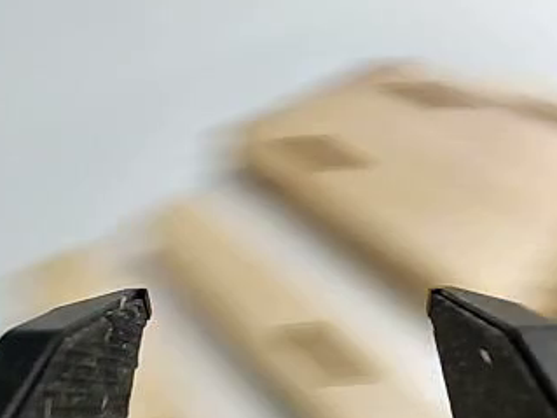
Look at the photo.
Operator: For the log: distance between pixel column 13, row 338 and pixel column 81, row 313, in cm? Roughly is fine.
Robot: 1 cm
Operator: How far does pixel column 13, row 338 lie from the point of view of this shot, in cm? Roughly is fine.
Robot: 7 cm
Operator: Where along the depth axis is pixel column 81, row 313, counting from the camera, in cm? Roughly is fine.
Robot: 8 cm
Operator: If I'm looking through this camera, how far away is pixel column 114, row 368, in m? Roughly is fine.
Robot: 0.09 m
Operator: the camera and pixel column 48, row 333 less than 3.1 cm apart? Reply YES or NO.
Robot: NO
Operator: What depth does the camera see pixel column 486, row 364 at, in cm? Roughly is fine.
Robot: 7 cm
